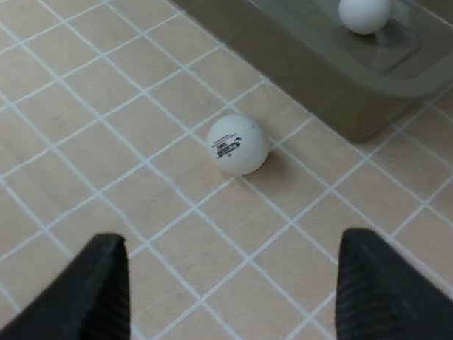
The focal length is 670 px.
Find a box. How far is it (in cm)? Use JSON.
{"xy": [259, 43], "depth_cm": 47.6}
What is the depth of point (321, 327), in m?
0.383
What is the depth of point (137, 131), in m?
0.466
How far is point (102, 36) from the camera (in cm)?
52.7
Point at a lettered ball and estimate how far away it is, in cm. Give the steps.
Position in the image: (236, 145)
Edge pixels: (217, 120), (257, 169)
Span in the image = √((257 - 217)² + (169 - 120)²) = 63 px
Real span ≈ 4.1 cm
Distance = focal length · real span / span in the image = 670 · 4.1 / 63 = 43.6 cm
